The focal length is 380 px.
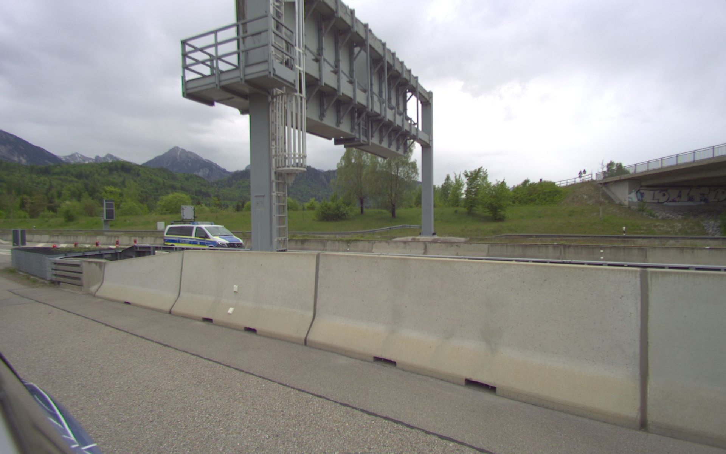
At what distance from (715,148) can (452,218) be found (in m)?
27.5

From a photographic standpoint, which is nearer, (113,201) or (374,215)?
(374,215)

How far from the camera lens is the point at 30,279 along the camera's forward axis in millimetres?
13558

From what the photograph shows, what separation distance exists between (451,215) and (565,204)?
1731 cm

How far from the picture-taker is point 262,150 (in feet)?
31.0

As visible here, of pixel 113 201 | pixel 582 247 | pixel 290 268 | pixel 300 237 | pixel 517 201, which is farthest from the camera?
pixel 113 201

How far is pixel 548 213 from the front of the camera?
51.6m

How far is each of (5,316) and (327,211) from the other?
1926 inches

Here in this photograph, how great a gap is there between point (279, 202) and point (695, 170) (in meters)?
51.2

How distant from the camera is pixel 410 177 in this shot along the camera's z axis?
49450 mm

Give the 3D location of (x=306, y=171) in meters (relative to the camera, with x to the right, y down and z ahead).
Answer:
(-1.29, -1.33, 9.50)

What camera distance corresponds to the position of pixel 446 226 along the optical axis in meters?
47.2

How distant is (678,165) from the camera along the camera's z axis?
4161cm

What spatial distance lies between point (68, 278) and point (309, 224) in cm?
4508

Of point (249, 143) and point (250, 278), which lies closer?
point (250, 278)

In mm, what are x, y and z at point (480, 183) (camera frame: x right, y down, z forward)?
(20357, -6835, 62485)

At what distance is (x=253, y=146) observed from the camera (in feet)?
31.6

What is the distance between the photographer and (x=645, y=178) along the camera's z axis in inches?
1985

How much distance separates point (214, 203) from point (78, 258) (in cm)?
5734

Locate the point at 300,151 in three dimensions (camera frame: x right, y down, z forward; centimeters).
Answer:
(-138, -174, 914)

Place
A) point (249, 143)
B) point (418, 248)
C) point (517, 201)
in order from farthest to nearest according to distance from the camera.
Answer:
point (517, 201) → point (418, 248) → point (249, 143)

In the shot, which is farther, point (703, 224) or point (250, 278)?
point (703, 224)

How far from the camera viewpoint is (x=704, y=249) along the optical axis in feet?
54.6
